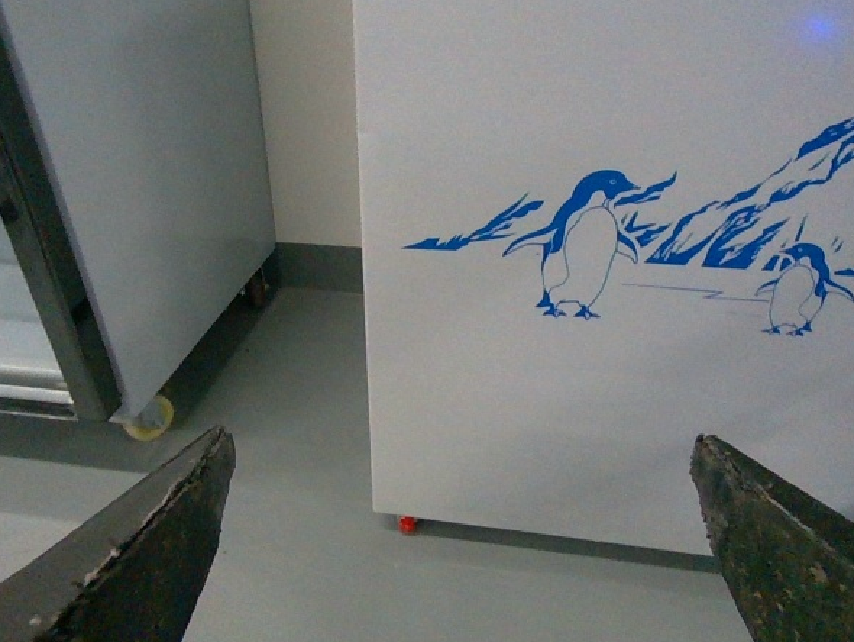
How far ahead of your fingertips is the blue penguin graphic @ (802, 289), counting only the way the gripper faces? Estimated 316 millimetres.
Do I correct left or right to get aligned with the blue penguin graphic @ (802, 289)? My answer: right.
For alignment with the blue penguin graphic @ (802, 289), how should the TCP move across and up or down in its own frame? It's 290 millimetres to the right and 122 millimetres down in the gripper's frame.
